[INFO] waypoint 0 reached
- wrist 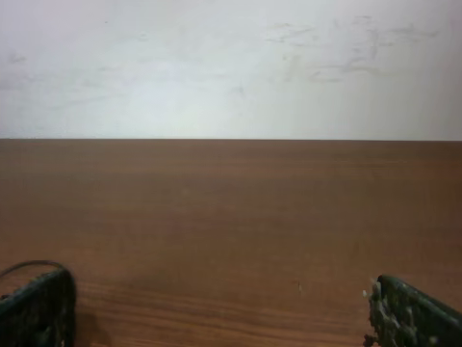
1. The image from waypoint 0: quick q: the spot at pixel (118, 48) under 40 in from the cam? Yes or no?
Yes
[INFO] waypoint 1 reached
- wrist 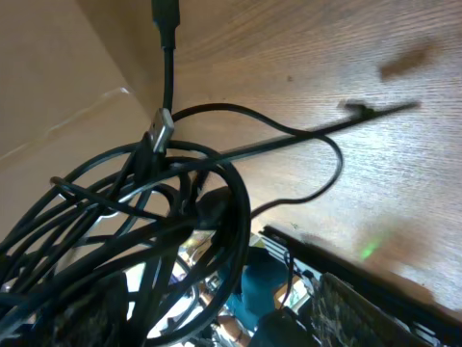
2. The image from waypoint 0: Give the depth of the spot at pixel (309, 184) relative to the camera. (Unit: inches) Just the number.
18.6
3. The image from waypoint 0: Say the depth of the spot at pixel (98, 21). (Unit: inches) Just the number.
22.1
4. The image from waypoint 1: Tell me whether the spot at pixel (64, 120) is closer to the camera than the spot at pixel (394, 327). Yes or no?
No
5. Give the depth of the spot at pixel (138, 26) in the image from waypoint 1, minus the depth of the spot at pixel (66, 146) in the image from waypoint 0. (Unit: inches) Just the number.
-6.0
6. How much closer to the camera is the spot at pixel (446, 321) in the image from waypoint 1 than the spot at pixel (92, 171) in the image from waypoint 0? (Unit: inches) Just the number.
8.7
